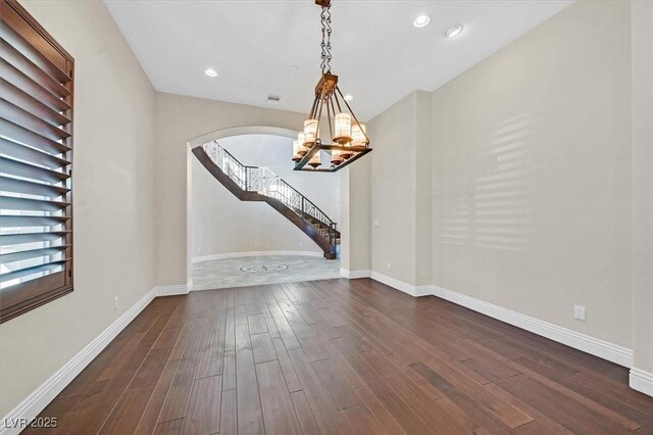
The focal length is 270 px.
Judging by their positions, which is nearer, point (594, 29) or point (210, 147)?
point (594, 29)

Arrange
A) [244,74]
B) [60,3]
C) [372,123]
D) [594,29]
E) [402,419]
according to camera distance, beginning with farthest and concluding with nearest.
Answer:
1. [372,123]
2. [244,74]
3. [594,29]
4. [60,3]
5. [402,419]

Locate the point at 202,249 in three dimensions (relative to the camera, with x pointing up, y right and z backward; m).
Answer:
(-1.00, -3.86, -8.44)

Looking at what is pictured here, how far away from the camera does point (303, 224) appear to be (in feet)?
30.7

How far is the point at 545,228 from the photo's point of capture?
2852 millimetres

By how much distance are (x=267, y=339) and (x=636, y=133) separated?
3.58 metres

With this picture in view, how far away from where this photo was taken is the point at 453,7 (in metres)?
2.67

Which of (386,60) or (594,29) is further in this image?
(386,60)

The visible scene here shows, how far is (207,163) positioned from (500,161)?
25.8 ft

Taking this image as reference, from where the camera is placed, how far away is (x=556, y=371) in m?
2.22

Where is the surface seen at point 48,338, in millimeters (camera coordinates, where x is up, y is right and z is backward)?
(-819, -1882, -1835)

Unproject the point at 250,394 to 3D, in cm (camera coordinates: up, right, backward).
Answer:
(-126, -54, -193)

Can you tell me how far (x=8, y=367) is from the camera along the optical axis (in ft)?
4.90

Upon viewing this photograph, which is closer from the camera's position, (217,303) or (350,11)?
(350,11)

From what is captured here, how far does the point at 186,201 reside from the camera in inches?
180

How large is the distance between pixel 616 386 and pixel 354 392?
1948 mm

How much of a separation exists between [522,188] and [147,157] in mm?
4998

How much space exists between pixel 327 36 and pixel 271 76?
47.1 inches

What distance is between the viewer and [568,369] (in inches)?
88.6

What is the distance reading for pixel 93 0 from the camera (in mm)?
2428

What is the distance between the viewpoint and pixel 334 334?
2947 mm

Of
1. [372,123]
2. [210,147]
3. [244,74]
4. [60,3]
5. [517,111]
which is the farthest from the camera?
[210,147]

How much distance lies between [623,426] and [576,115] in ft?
8.21
